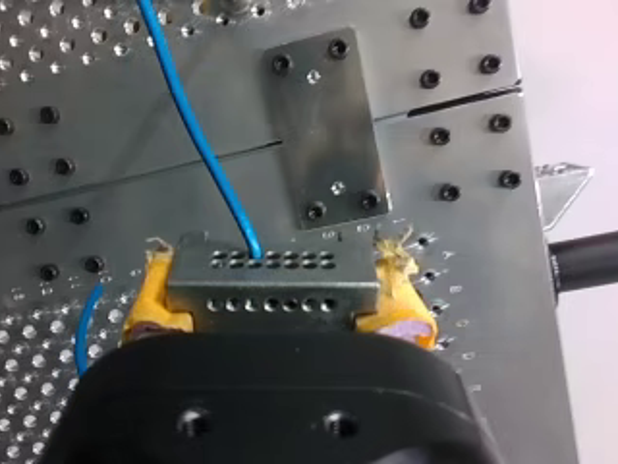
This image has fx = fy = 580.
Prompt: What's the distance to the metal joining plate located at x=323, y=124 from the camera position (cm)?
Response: 32.9 centimeters.

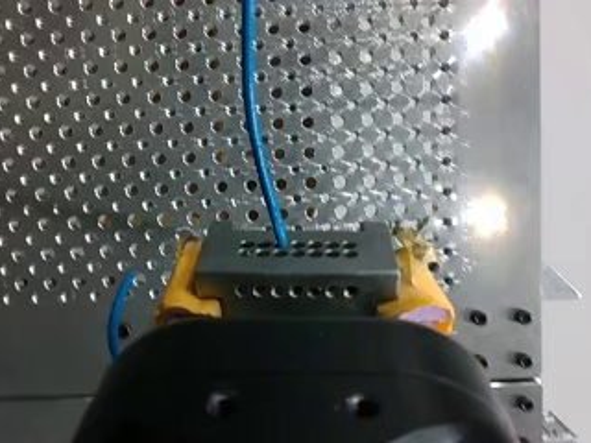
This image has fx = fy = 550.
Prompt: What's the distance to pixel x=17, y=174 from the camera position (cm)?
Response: 37.9 centimeters.

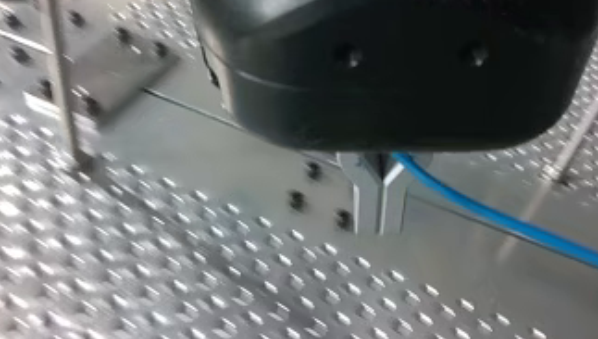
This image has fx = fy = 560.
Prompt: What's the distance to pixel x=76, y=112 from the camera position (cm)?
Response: 36.0 centimeters.

